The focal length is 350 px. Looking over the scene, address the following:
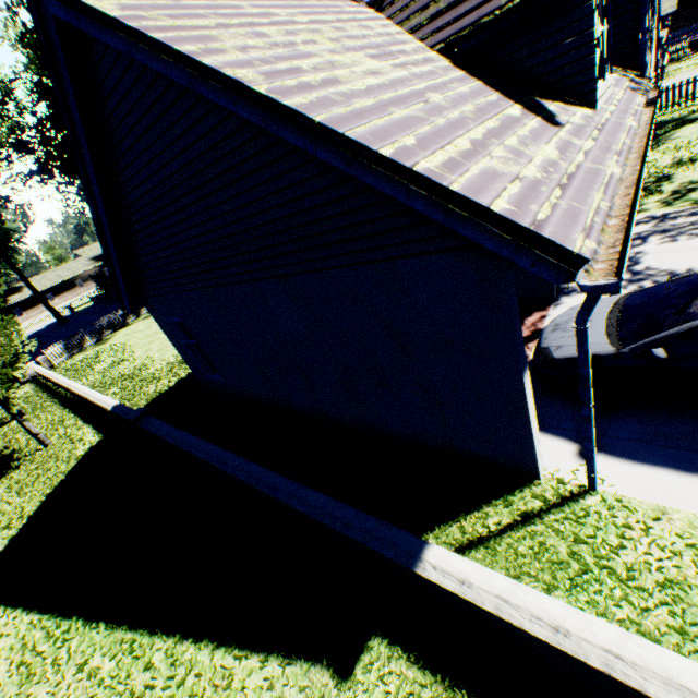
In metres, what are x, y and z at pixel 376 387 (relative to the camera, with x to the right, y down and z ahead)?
(0.46, 0.64, 5.80)

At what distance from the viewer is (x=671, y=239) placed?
8766 millimetres

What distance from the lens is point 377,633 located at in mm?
4051

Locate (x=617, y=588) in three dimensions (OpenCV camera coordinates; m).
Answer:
(2.82, 2.51, 3.66)

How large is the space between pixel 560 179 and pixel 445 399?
2.96m

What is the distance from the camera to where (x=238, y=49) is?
3820 mm

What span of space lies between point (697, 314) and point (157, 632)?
8.56 m

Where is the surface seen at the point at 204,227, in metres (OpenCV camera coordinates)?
(-2.43, -2.05, 5.88)

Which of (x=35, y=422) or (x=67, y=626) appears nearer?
(x=67, y=626)

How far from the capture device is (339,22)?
5.64m

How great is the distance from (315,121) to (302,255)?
2.01 metres

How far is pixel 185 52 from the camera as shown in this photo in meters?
3.45

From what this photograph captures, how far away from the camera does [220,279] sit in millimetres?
6590

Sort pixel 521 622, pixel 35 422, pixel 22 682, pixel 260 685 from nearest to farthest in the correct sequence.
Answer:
pixel 521 622
pixel 260 685
pixel 22 682
pixel 35 422

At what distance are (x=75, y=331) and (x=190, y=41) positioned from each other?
133ft

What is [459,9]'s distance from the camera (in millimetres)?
5477

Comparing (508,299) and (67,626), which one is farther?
(67,626)

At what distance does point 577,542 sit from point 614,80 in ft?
30.2

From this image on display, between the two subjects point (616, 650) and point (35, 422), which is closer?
point (616, 650)

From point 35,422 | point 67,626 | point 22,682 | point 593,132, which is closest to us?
point 593,132

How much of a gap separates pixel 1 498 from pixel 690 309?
1669cm

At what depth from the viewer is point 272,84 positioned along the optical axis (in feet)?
11.1

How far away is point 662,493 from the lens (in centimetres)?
421
